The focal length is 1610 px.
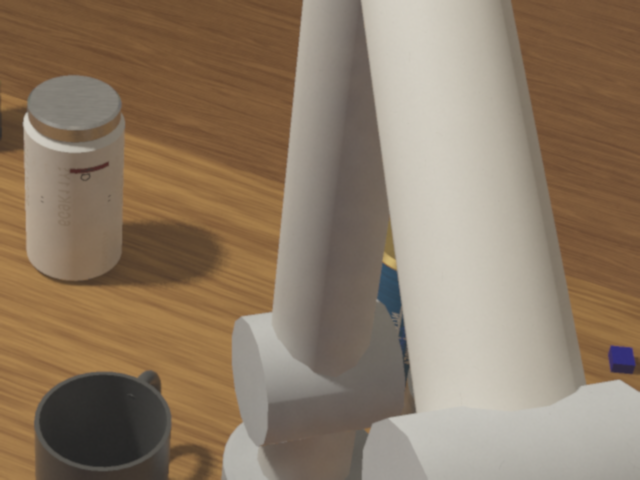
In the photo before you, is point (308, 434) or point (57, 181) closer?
point (308, 434)

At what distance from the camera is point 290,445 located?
1043mm

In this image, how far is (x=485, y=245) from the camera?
599 mm

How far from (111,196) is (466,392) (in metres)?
0.69

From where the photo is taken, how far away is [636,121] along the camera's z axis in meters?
3.19

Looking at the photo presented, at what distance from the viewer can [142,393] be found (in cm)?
105.4

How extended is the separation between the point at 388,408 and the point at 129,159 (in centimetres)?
45.7

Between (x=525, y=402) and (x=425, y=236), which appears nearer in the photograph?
(x=525, y=402)

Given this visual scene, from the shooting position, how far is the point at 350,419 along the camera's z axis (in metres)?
1.02

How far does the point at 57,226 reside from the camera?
4.000ft

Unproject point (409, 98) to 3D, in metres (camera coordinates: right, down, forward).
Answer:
(0.036, -0.057, 0.644)

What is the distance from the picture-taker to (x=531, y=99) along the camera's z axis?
3210 millimetres

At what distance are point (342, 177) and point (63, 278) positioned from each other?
41.3 centimetres

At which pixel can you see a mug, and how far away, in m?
(103, 429), 1.085 m

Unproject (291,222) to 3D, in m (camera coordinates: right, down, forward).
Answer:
(-0.017, -0.010, 0.942)

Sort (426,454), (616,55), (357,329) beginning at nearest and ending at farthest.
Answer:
(426,454) → (357,329) → (616,55)

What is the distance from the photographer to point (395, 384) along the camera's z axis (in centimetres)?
101.4

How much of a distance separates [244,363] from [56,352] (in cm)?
22.2
